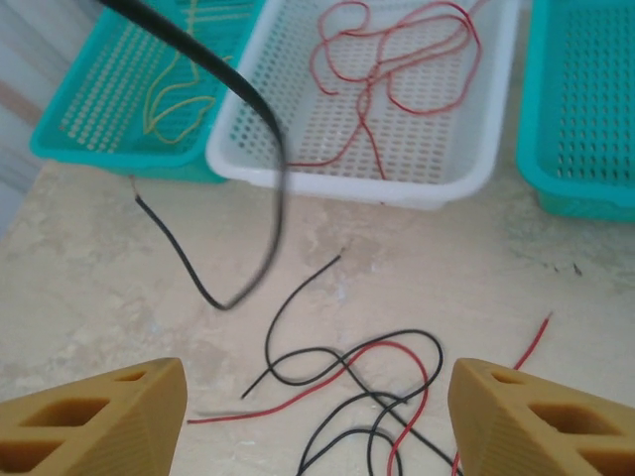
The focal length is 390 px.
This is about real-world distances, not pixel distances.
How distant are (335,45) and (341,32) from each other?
0.019 metres

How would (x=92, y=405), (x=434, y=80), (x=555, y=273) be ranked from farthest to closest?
(x=434, y=80), (x=555, y=273), (x=92, y=405)

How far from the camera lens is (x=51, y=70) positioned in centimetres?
67.4

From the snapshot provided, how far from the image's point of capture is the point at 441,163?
41.9 cm

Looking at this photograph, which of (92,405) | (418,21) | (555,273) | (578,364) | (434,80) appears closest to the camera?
(92,405)

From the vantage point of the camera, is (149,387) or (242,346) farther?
(242,346)

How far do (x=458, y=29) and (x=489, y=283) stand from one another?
32.4 centimetres

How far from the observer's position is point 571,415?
0.071 meters

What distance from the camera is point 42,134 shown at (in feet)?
1.575

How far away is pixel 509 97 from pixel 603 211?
0.169 metres

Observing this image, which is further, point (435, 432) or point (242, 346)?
point (242, 346)

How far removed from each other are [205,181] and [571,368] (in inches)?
17.12

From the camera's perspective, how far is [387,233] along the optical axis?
1.351 feet

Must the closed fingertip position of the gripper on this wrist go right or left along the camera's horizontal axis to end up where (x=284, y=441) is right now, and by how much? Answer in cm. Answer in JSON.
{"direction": "left", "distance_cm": 2.9}

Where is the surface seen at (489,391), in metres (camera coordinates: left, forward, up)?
(-0.034, 0.075, -0.030)

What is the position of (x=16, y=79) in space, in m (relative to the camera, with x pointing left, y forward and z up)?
(0.485, 0.629, 0.253)

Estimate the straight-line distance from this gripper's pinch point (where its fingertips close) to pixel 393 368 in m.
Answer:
0.288

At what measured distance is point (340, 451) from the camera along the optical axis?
0.344 m

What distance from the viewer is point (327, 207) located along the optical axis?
44.4cm

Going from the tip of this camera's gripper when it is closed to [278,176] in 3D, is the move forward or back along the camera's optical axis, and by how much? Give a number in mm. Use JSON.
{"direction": "forward", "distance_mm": 254}

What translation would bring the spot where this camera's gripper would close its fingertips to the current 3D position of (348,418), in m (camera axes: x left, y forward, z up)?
(-0.030, 0.259, -0.132)

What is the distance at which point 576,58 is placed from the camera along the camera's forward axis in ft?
1.396

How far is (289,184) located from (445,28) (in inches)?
12.64

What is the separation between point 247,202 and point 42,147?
10.22 inches

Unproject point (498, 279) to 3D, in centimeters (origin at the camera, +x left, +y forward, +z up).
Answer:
(-17.1, 36.3, -4.1)

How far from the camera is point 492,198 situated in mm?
394

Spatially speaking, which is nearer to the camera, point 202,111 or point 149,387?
point 149,387
